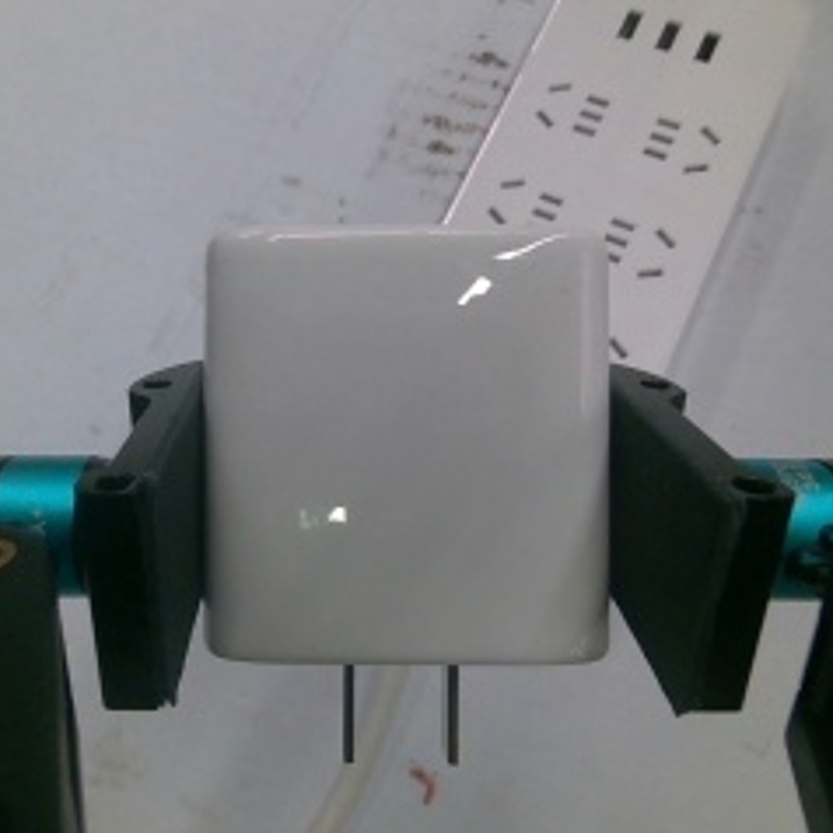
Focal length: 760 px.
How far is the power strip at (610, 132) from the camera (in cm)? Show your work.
Physical span ≈ 8.6 cm
Edges: (516, 85), (741, 198)
Span in the image = √((741 − 516)² + (198 − 85)²) = 252 px
Distance from the camera = focal length × physical span ÷ span in the image = 760 × 8.6 ÷ 252 = 25.9 cm
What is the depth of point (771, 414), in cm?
25.5
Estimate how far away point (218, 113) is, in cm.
32.2
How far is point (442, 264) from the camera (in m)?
0.089
